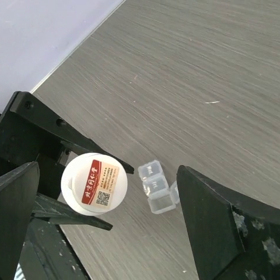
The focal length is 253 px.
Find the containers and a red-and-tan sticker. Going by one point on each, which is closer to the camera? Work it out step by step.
Containers: at (156, 187), depth: about 42.1 cm
Red-and-tan sticker: at (94, 183), depth: about 16.9 cm
Compare the depths: 16.9 < 42.1
Closer: red-and-tan sticker
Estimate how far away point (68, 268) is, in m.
0.447
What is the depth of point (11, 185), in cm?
11.1
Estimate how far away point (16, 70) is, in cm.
74.9
